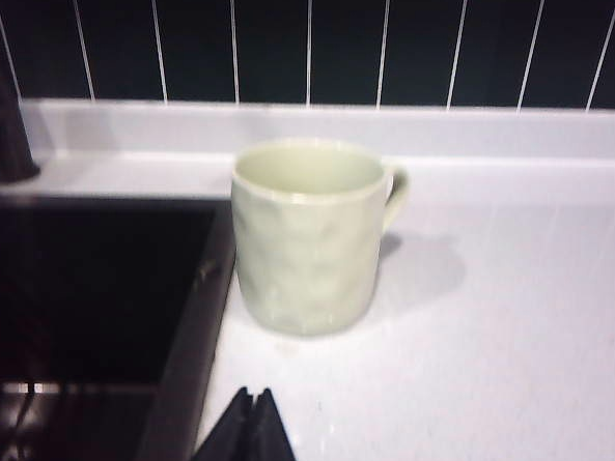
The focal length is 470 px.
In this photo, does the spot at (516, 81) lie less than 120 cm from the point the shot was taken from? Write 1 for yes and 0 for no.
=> 1
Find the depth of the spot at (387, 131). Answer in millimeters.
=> The spot at (387, 131) sits 521 mm from the camera.
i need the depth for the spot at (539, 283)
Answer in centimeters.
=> The camera sees the spot at (539, 283) at a depth of 33.6 cm.
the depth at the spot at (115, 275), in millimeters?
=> The spot at (115, 275) is at a depth of 432 mm.
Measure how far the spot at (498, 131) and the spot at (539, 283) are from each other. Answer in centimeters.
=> Straight-line distance, the spot at (498, 131) to the spot at (539, 283): 24.3 cm.
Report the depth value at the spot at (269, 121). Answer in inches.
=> The spot at (269, 121) appears at a camera distance of 20.2 in.
